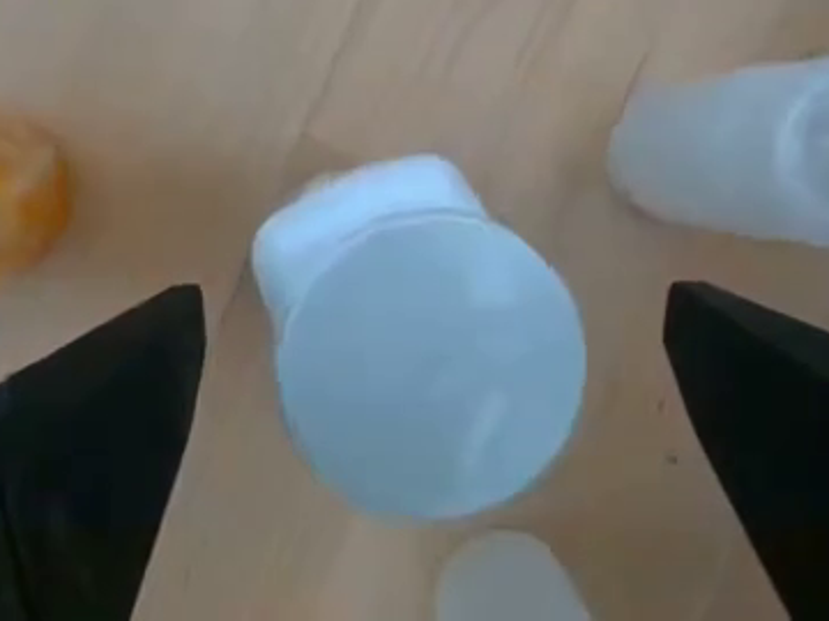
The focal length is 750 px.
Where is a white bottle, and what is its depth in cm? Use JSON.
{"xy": [784, 150], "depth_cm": 11.8}
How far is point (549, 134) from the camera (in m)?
0.176
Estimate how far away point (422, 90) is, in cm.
17.3
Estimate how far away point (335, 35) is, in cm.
17.0
